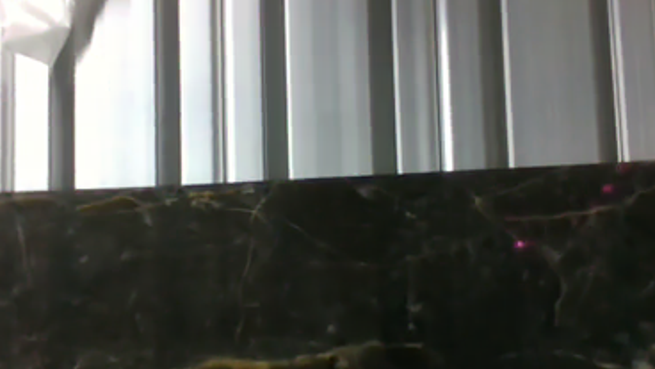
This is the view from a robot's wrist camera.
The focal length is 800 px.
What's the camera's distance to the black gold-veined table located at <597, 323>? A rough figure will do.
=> approximately 286 millimetres
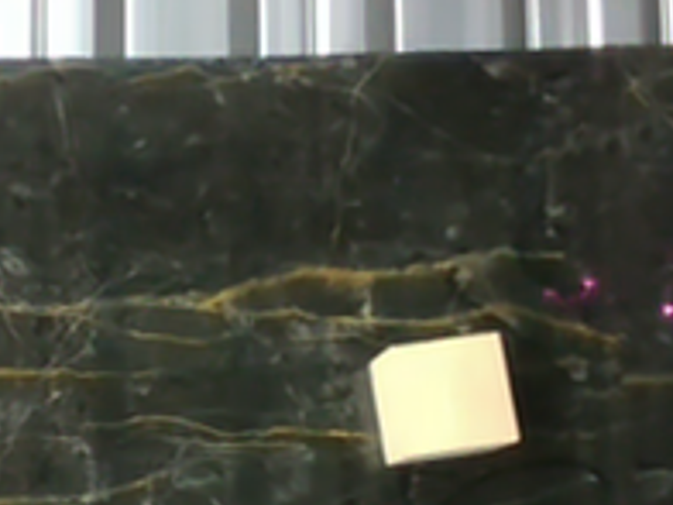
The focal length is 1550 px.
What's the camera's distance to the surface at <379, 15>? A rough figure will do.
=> approximately 473 millimetres
